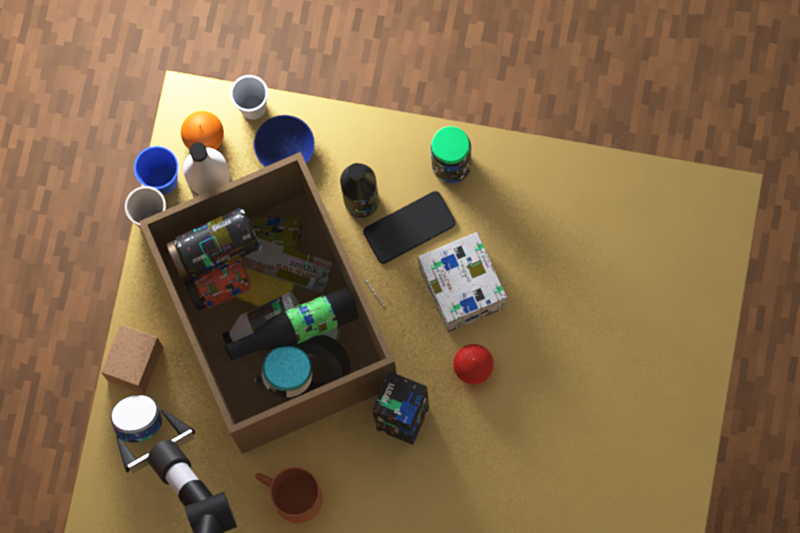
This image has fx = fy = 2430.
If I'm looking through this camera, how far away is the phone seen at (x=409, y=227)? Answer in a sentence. From the look of it, the phone seen at (x=409, y=227) is 14.2 ft from the camera.
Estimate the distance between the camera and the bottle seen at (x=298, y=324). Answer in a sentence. From the look of it, the bottle seen at (x=298, y=324) is 13.6 ft from the camera.
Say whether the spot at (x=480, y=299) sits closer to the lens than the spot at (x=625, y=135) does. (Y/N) Y
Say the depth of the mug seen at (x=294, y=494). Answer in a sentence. Seen from the camera, the mug seen at (x=294, y=494) lies at a depth of 13.9 ft.
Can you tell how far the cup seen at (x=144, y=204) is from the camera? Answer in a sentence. Relative to the camera, the cup seen at (x=144, y=204) sits at a depth of 14.2 ft.
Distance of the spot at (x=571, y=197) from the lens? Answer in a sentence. The spot at (x=571, y=197) lies at roughly 14.3 ft from the camera.
